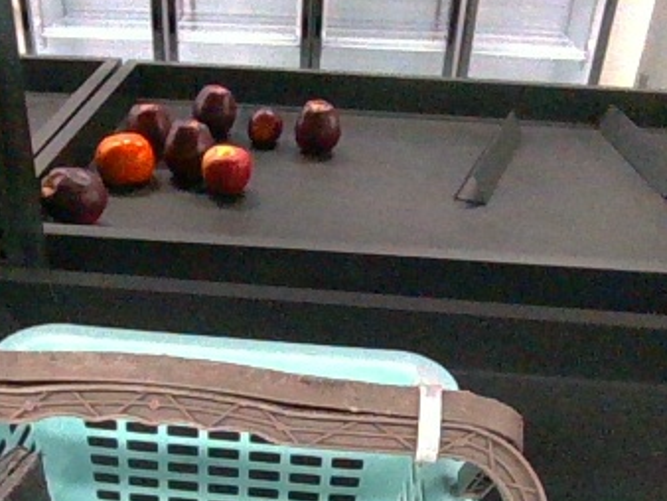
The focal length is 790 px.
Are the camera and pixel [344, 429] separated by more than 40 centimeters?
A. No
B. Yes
A.

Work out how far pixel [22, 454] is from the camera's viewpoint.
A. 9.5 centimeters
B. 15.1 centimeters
A.

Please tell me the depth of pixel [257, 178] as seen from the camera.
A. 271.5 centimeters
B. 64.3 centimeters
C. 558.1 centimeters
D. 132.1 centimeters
D.

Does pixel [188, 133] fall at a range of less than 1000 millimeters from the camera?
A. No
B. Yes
A.

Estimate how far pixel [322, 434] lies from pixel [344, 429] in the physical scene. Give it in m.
0.008 meters.

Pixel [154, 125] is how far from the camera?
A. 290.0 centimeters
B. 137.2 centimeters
B.

